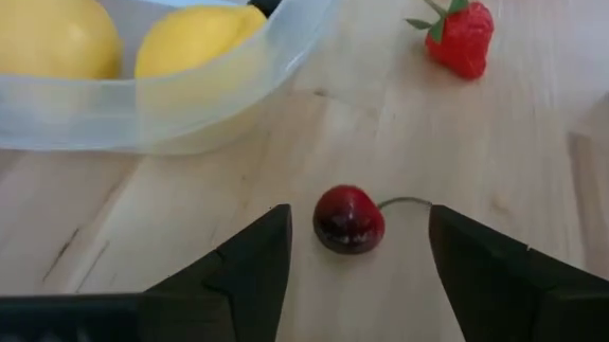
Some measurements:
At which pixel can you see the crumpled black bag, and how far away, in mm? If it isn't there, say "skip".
skip
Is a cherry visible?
yep
